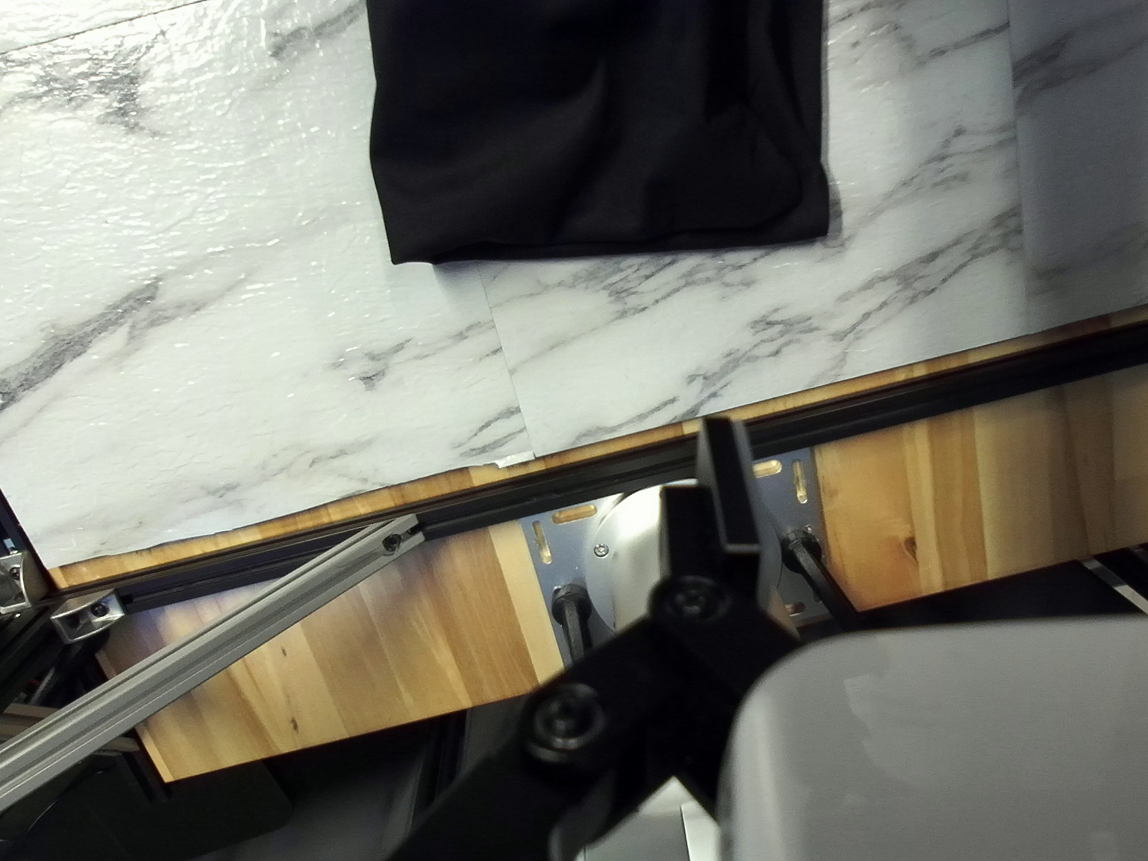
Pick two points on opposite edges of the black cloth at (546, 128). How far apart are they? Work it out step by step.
Real size ≈ 23.6 cm
Endpoints: (371, 131), (821, 124)
Size in the image = √((821 − 371)² + (131 − 124)²) = 450 px
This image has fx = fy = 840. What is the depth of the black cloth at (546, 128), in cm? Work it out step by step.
Distance = focal length × real size ÷ size in the image = 840 × 23.6 ÷ 450 = 44.1 cm
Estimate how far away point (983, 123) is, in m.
0.458
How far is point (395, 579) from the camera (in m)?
0.539
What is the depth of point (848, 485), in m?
0.536
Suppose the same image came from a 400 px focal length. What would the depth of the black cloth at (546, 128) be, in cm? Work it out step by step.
Distance = focal length × real size ÷ size in the image = 400 × 23.6 ÷ 450 = 21.0 cm
